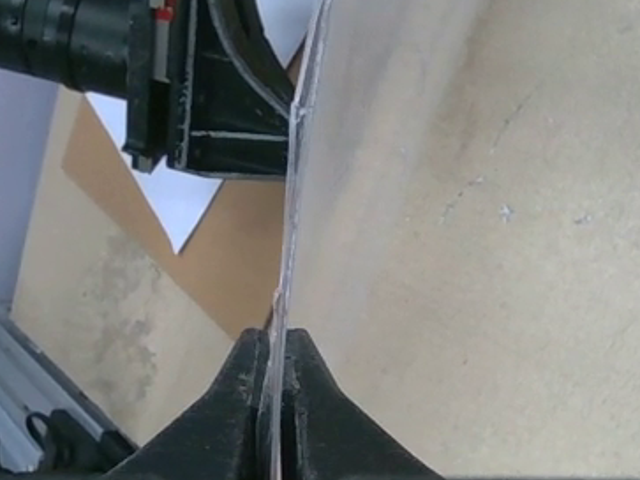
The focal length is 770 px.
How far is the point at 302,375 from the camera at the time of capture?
0.373 feet

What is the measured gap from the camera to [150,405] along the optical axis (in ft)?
1.72

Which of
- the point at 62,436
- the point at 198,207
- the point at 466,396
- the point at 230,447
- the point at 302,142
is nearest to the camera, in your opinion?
the point at 230,447

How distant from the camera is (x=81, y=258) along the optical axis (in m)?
0.62

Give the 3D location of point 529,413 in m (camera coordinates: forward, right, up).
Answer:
(0.324, 0.088, -0.073)

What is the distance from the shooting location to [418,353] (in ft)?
1.21

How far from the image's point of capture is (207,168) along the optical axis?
381mm

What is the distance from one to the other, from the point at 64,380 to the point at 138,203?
172 millimetres

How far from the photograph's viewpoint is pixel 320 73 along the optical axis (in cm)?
42.0

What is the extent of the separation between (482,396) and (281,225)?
0.16m

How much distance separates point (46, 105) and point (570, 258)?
1.848 feet

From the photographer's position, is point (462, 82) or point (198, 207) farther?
point (198, 207)

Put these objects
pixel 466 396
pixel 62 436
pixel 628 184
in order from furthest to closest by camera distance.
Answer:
1. pixel 62 436
2. pixel 466 396
3. pixel 628 184

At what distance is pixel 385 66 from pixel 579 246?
0.456 ft

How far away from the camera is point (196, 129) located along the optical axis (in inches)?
14.43

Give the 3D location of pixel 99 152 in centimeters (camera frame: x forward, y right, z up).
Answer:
(61.0, -17.8, 7.0)

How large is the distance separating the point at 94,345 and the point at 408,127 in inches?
12.98

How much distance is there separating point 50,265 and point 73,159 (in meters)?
0.10

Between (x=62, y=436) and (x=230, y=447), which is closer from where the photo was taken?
(x=230, y=447)

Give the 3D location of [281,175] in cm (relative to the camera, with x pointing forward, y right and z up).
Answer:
(38.7, -2.0, 3.2)

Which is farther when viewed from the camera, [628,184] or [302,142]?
[302,142]

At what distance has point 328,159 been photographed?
41.7 centimetres

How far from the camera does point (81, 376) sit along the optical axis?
23.55 inches
